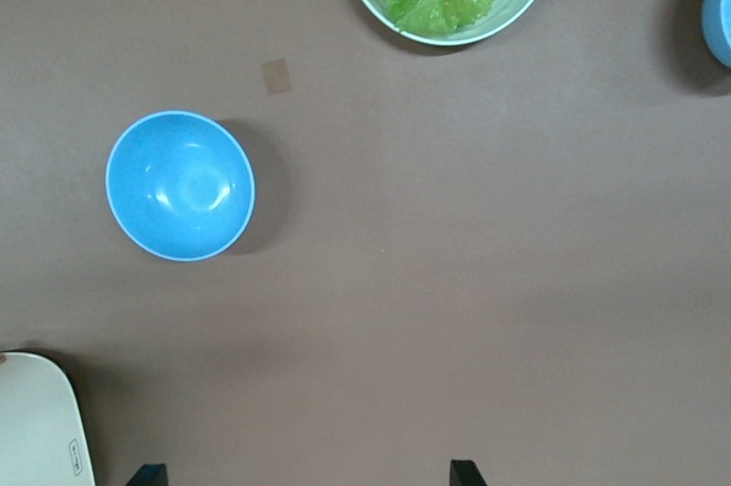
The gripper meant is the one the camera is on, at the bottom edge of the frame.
<question>how to center the jaws on the white appliance seen at (x=20, y=479)? left or right, up or down, how much
Report lengths in cm. Return JSON. Positive means right and down.</question>
<answer>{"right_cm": -28.5, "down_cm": 13.4}</answer>
<question>How far in front of the tool tip does the white appliance seen at (x=20, y=479) sit along the gripper's pointing direction, ignoring sideways offset, in cm? Return JSON.</question>
<answer>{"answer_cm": 25.8}</answer>
<question>Which way is the bowl seen at (x=181, y=187) from the fingertips, left or right, and how far, in cm? Return JSON. Count right as positive.</question>
<answer>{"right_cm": -15.3}</answer>
<question>To point my fingers straight at the bowl seen at (x=181, y=187), up or down in my image? Return JSON.</question>
<answer>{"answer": "up"}</answer>
<question>Going 60 cm along the direction the fingers point: short of the bowl seen at (x=181, y=187) still? Return JSON.</question>
<answer>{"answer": false}</answer>
